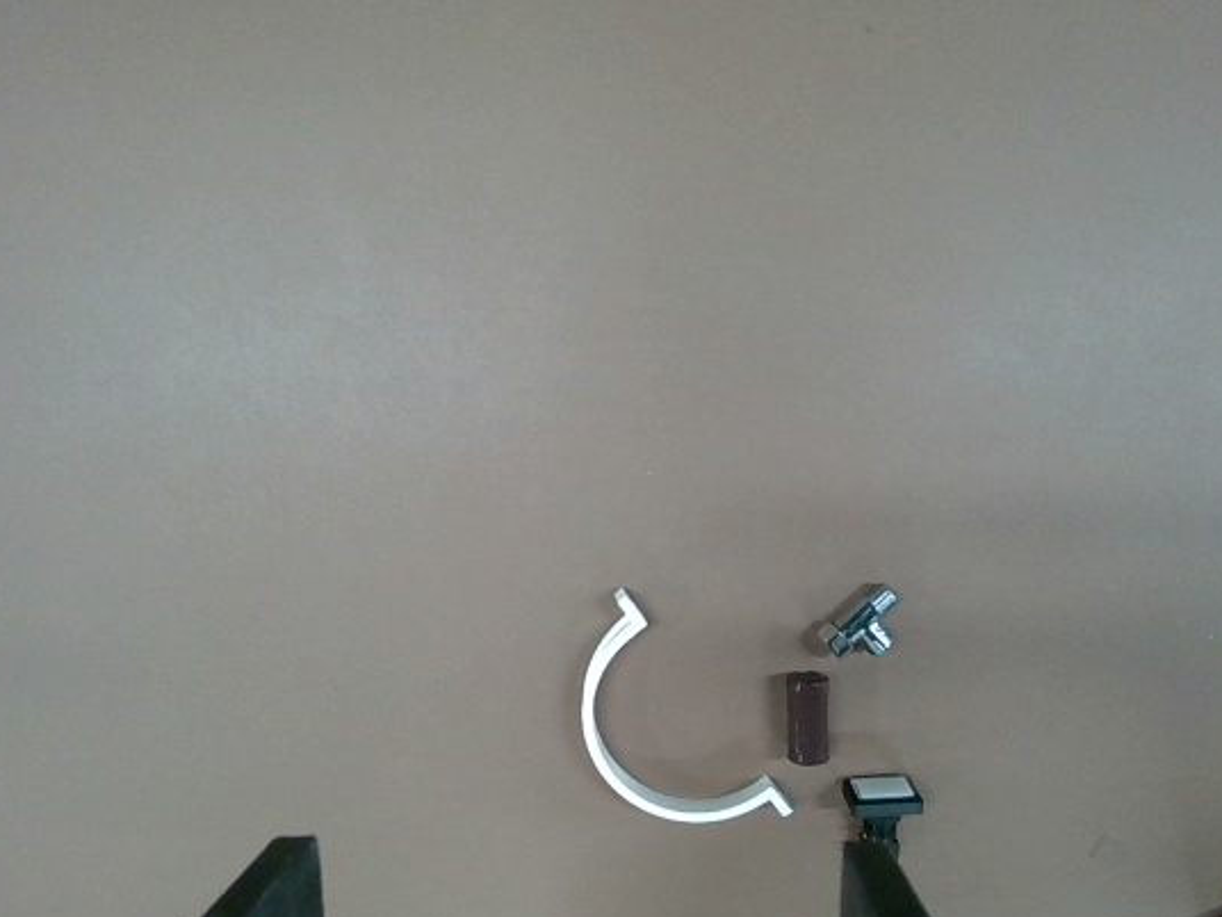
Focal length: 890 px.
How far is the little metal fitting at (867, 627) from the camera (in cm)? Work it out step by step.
Actual size ~ 4.1 cm
Edge pixels: (851, 607), (887, 652)
Size in the image = sqrt((887 - 851)**2 + (652 - 607)**2) = 58 px
Distance from the camera = focal length * actual size / size in the image = 890 * 4.1 / 58 = 62.9 cm
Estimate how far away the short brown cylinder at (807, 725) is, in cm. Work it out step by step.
Actual size ~ 6.6 cm
Edge pixels: (807, 671), (807, 765)
Size in the image = 765 - 671 = 94 px
Distance from the camera = focal length * actual size / size in the image = 890 * 6.6 / 94 = 62.5 cm
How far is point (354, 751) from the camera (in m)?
0.634
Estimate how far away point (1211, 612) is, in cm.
63.8
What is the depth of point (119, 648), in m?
0.617
